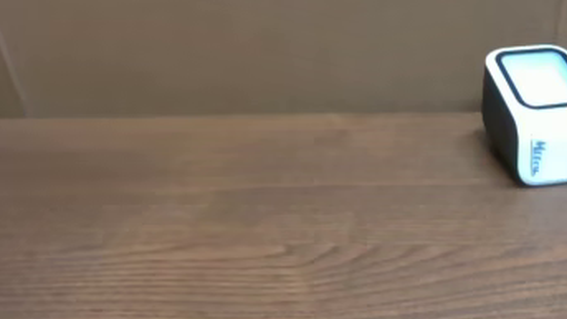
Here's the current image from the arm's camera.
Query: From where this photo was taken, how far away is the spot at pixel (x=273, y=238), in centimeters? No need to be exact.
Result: 42
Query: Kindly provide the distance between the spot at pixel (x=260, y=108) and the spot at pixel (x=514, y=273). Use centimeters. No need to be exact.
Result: 40
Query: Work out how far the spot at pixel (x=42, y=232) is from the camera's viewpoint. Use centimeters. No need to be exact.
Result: 47
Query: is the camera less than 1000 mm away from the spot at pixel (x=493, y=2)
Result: Yes.
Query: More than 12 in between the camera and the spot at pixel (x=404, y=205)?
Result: Yes.
